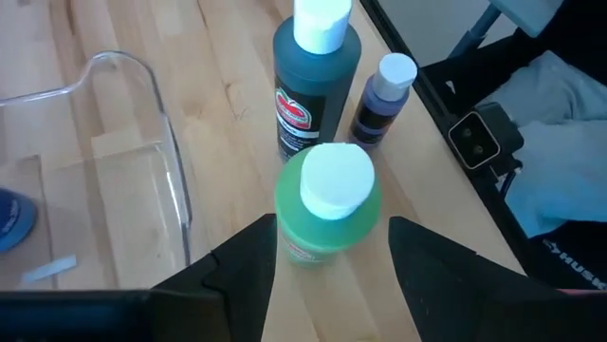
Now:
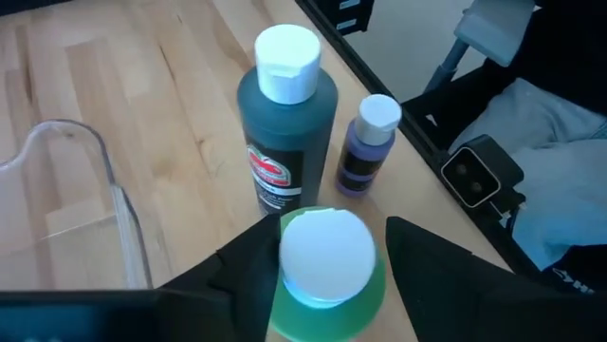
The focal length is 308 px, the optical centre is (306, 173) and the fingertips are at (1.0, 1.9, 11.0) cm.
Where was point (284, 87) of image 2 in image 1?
[315, 38]
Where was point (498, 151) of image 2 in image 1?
[503, 118]
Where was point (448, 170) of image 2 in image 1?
[454, 132]
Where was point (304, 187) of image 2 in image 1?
[322, 132]
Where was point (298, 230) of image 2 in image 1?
[315, 159]
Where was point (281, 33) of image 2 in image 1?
out of view
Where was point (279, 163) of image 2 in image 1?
[303, 107]
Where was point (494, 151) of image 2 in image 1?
[499, 118]
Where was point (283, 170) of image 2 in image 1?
[305, 113]
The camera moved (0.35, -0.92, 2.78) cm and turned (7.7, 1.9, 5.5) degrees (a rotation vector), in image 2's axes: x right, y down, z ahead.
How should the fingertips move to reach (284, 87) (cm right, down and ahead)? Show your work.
Match in image 1: (315, 38)
Lens distortion: small, but the parallax is too slight for a reliable depth
Estimated depth ≈ 13.0 cm
Right of the camera = (x − centre x) × depth ÷ focal length = (284 − 306) × 13.0 ÷ 308 = -0.9 cm
Down from the camera = (y − centre y) × depth ÷ focal length = (87 − 173) × 13.0 ÷ 308 = -3.6 cm
Offset = (right, down, depth) − fingertips = (-0.9, -3.6, 13.0) − (1.0, 1.9, 11.0) = (-1.9, -5.5, 2.0) cm
Between the fingers? no
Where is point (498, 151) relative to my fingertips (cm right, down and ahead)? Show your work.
Match in image 1: (503, 118)
Lens distortion: small
Without the rotation = (503, 118) rotated by (-7.7, -1.9, -5.5) degrees = (482, 143)
Shift in x = 482 − 498 = -16 px
Pixels from centre = 482 − 306 = 176 px
Depth = (focal length × move right − pixels from centre × move ahead) ÷ shift = (308 × 0.35 − 176 × 2.78) ÷ (-16) = (107.8 − 489.28) ÷ (-16) = -381.48 ÷ (-16) = 23.8 cm
Right of the camera ≈ 15.0 cm
Down from the camera ≈ -1.7 cm
Offset = (right, down, depth) − fingertips = (15.0, -1.7, 23.8) − (1.0, 1.9, 11.0) = (14.0, -3.6, 12.8) cm
Between the fingers? no
